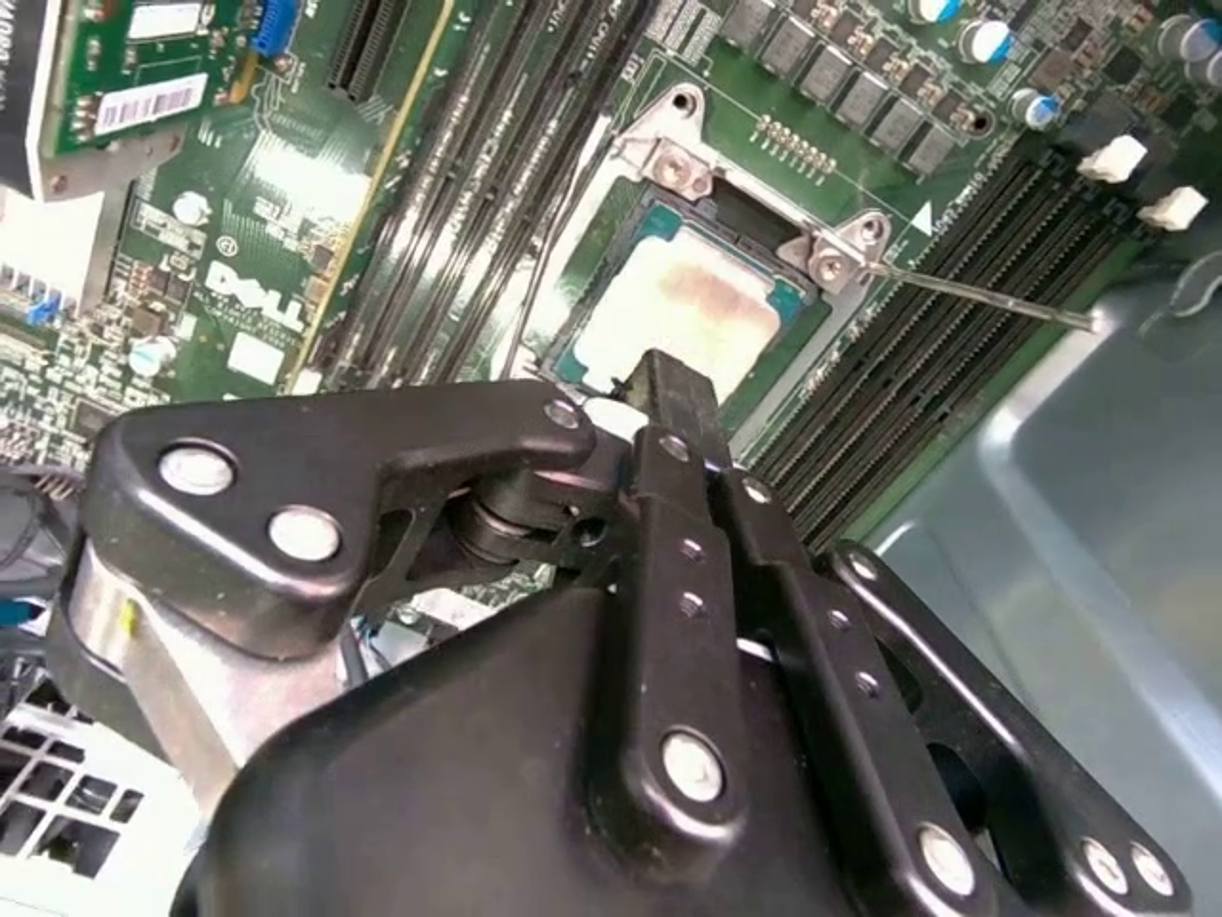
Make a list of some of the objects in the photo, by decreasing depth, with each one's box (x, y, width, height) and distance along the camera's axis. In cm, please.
- silver cylindrical capacitor: [128, 336, 50, 42]; 20.5 cm
- blue connector: [25, 290, 36, 37]; 19.4 cm
- green circuit board: [0, 0, 1222, 464]; 19.2 cm
- black memory slot: [754, 151, 380, 397]; 18.5 cm
- black memory slot: [378, 4, 220, 378]; 17.2 cm
- black memory slot: [432, 0, 223, 382]; 16.7 cm
- silver cylindrical capacitor: [1010, 88, 52, 42]; 16.5 cm
- silver cylindrical capacitor: [959, 19, 55, 46]; 15.8 cm
- green circuit board: [44, 0, 216, 155]; 12.0 cm

